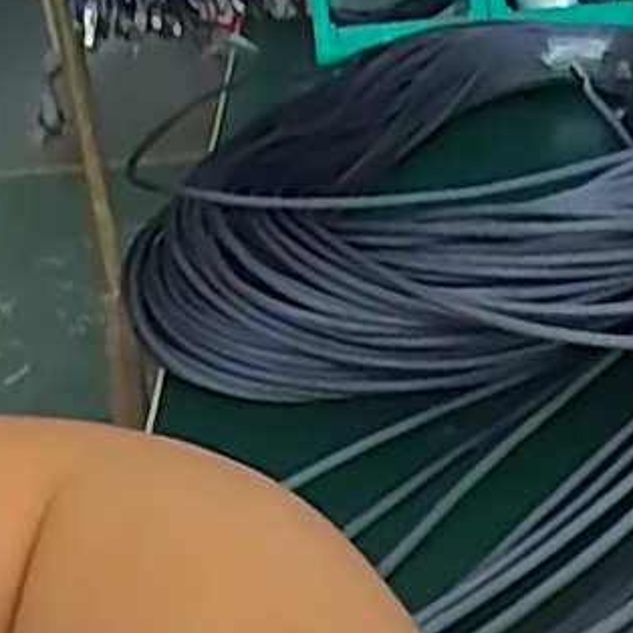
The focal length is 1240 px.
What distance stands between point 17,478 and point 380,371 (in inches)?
7.27

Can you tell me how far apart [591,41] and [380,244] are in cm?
43.2

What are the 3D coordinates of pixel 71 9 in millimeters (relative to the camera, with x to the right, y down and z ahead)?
(-255, -322, 1317)

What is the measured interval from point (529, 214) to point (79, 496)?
195mm

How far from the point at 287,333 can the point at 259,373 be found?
31mm

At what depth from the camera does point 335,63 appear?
890 mm

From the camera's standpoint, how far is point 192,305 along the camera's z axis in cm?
50.2

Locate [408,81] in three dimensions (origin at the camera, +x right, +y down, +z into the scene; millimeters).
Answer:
(59, -151, 792)

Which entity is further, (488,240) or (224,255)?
(224,255)

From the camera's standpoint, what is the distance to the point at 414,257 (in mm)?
436

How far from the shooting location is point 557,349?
17.67 inches

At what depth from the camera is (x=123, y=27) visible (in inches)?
53.49

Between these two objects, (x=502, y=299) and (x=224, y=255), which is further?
(x=224, y=255)

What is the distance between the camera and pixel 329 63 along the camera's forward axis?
2.955ft

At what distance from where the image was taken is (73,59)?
54.72 inches

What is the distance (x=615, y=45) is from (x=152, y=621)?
64.0 centimetres

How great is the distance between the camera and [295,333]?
461 mm

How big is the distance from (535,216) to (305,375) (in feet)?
0.37

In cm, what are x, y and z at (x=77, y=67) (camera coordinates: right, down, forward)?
(-26.4, -27.7, 139.9)

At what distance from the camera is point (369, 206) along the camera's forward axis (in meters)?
0.47
